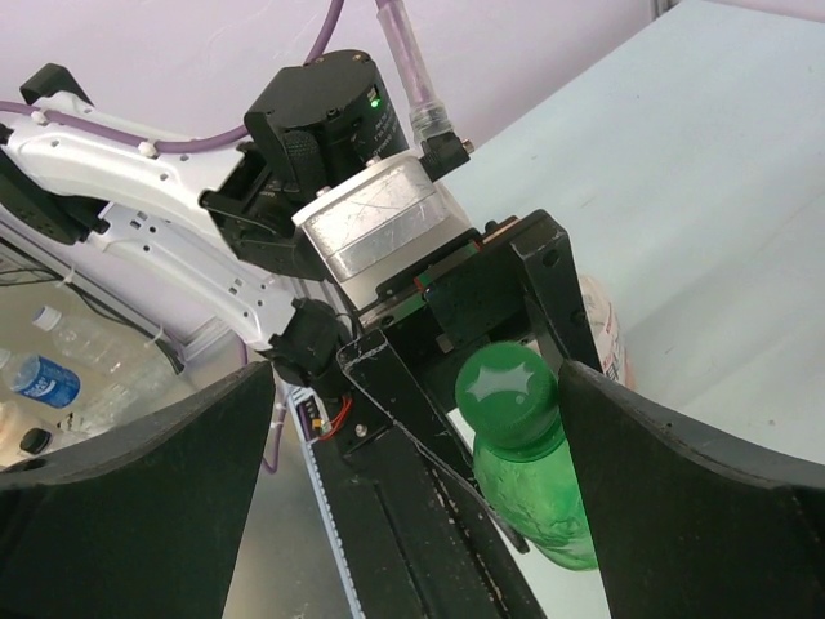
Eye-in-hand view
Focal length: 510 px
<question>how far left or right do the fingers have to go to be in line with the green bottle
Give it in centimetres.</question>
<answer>Right by 2.7 centimeters</answer>
